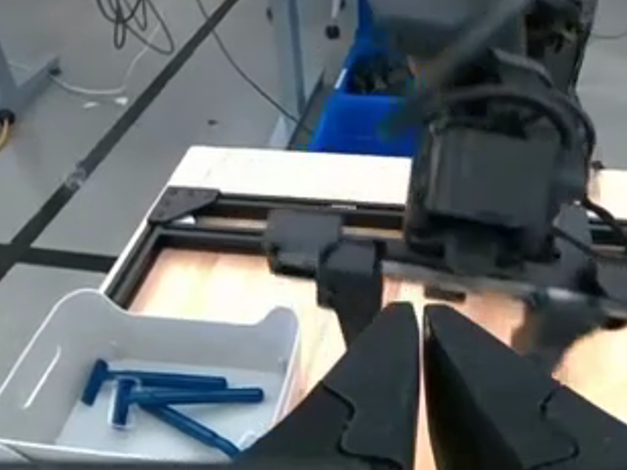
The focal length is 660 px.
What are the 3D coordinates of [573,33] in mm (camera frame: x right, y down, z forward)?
(134, -104, 329)

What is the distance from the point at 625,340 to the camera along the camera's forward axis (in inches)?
21.44

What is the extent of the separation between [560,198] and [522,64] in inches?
2.37

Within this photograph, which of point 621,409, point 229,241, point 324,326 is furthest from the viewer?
point 229,241

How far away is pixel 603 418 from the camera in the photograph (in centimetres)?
6.5

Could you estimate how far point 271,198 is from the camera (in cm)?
70.9

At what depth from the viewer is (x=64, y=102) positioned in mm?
2704

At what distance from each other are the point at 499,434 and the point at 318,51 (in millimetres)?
2893

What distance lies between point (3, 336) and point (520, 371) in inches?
73.75

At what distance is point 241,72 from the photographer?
2.796 meters

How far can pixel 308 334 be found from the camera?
0.585 meters

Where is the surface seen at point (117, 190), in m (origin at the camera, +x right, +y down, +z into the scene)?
(-0.643, -0.149, 2.221)

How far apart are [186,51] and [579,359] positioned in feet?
8.949

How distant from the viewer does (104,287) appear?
620 millimetres

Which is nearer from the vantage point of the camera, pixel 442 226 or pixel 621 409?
pixel 442 226

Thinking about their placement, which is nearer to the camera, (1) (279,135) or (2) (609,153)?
(2) (609,153)

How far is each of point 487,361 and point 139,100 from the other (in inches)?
108.26

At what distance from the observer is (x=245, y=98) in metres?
2.624

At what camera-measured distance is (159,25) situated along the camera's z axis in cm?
319.7

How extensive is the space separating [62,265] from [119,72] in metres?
1.221

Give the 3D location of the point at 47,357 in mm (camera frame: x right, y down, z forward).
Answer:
(-198, 91, 509)

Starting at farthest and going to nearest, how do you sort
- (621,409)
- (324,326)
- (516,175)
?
(324,326), (621,409), (516,175)
